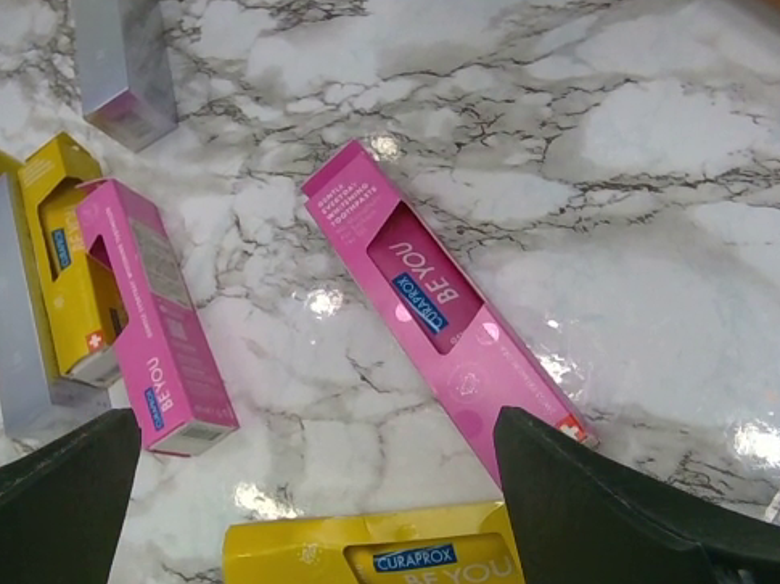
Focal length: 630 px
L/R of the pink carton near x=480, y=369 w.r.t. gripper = right
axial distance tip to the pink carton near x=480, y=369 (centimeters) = 6
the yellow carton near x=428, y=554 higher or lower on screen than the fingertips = lower
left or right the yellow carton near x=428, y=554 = right
